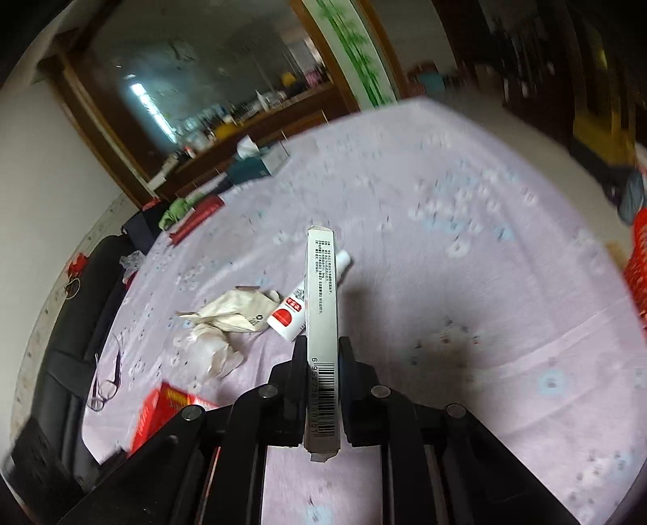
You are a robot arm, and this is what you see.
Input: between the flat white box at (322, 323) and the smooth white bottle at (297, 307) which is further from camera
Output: smooth white bottle
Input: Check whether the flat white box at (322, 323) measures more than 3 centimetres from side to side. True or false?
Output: false
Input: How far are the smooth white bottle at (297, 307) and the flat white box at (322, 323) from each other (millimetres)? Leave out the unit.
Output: 104
